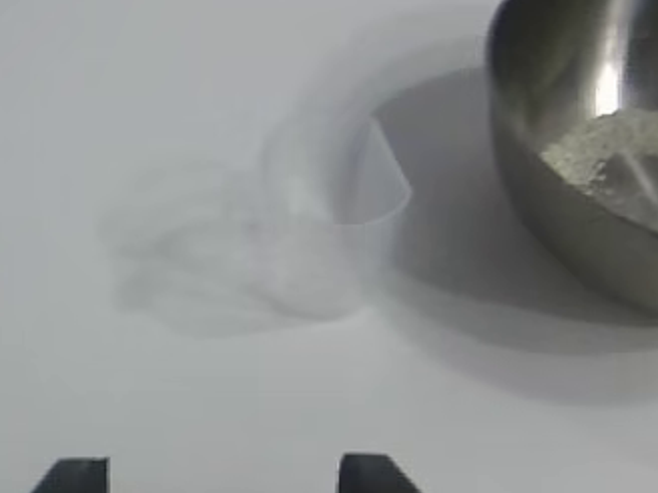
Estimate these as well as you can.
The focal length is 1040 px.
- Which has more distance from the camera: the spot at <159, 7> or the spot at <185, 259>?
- The spot at <159, 7>
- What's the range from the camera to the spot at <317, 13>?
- About 62.9 cm
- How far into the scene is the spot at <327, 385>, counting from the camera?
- About 46.4 cm
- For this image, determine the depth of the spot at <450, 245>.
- About 52.4 cm
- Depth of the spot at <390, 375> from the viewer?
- About 47.1 cm
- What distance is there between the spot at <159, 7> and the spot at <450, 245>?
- About 23.5 cm
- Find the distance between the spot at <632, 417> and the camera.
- About 46.9 cm
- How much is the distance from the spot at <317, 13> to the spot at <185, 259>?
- About 20.3 cm
